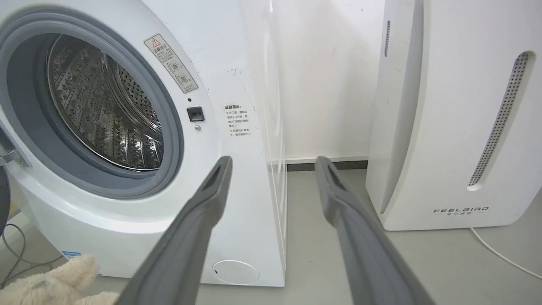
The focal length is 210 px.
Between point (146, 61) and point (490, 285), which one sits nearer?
point (146, 61)

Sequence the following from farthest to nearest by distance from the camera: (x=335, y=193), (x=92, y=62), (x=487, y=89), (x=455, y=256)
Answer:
(x=92, y=62) > (x=455, y=256) > (x=487, y=89) > (x=335, y=193)

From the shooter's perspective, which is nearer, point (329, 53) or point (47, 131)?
point (47, 131)

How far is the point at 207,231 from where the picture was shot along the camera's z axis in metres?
0.077

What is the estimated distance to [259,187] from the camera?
0.355 m

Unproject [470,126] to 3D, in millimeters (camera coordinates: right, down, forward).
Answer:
(420, -51, 422)

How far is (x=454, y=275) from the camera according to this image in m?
0.507

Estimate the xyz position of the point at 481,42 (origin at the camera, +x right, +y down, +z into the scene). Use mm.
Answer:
(373, -190, 348)

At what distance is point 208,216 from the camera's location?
0.265ft

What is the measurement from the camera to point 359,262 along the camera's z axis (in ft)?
0.211

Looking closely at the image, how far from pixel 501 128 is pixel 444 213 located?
0.881 ft

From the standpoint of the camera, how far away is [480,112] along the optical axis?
0.406 metres

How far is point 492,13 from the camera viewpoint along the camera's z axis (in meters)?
0.325

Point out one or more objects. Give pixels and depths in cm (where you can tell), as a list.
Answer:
- washing machine [237, 190]: 36.1 cm
- white cord [501, 256]

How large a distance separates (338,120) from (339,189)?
80.0cm

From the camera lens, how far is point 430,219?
23.23 inches

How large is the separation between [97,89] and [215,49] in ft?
2.072

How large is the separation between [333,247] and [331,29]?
69.2cm
